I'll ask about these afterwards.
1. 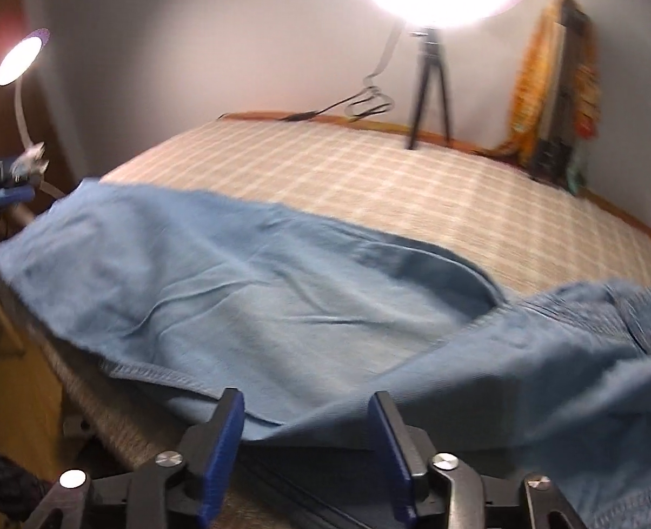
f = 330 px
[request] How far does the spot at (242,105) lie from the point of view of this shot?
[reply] Roughly 72.5 cm
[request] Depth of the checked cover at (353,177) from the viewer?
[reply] Roughly 42.7 cm
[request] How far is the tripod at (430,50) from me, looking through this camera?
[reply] Roughly 43.4 cm
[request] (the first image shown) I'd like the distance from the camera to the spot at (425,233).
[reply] Roughly 33.1 cm
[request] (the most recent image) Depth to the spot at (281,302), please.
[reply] Roughly 23.2 cm
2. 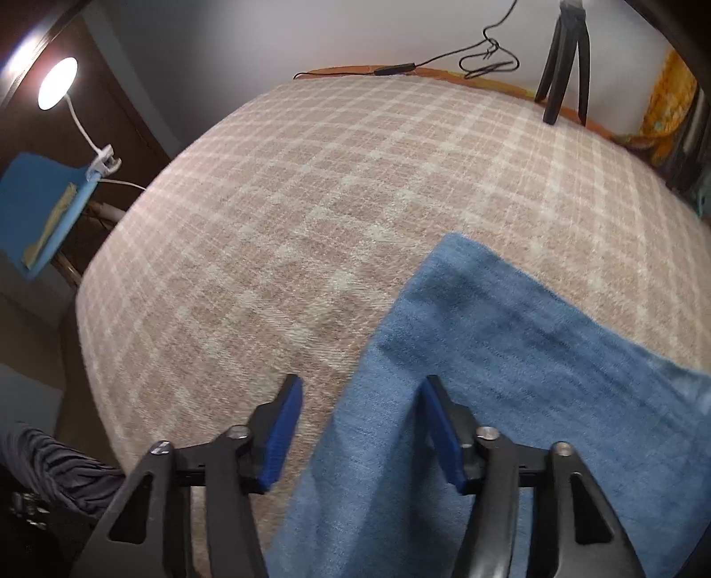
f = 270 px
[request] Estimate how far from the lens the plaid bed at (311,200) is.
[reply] Roughly 18.8 cm
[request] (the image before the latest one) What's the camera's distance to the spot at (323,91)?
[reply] Roughly 61.4 cm
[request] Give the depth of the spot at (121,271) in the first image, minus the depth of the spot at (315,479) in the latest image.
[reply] 15.4 cm
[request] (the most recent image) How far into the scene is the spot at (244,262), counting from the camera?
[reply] Roughly 17.6 cm
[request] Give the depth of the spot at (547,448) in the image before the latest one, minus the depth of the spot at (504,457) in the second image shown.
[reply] 8.0 cm
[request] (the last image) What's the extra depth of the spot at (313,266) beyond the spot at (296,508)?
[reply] Roughly 6.1 cm
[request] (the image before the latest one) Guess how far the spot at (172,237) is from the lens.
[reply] Roughly 29.0 cm
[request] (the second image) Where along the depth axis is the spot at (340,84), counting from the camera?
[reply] Roughly 30.5 cm
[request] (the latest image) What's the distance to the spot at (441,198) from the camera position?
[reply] Roughly 16.8 cm
